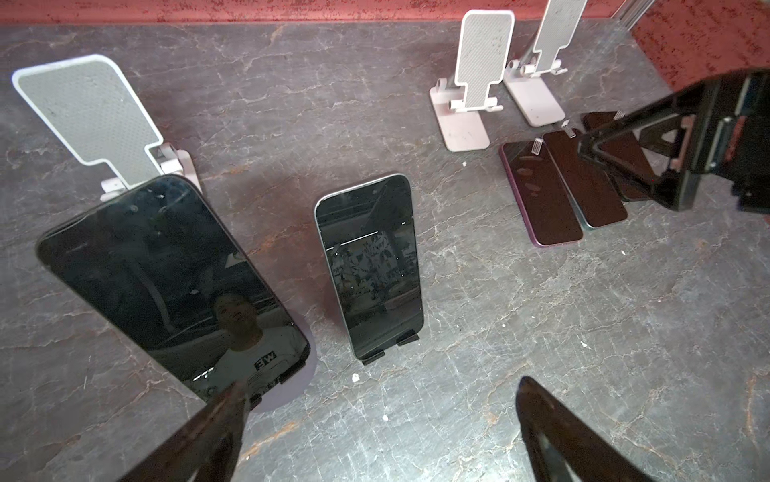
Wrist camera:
Q1. Of two statements, 'the large phone near 167,283 is left of the centre' and 'the large phone near 167,283 is right of the centre', which is true, the first or the second?
A1. the first

Q2. Approaching the large phone near 167,283 to sweep it over to the smaller phone near 370,266: come at it from the left or right, in camera terms?
A2. left

